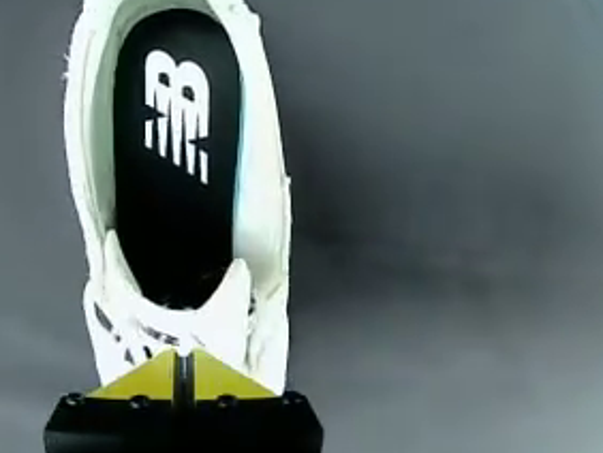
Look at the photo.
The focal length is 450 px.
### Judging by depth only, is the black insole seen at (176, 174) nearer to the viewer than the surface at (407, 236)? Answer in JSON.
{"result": true}

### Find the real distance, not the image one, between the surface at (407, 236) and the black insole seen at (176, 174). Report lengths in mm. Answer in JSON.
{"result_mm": 151}

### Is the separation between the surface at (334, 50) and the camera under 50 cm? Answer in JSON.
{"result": true}

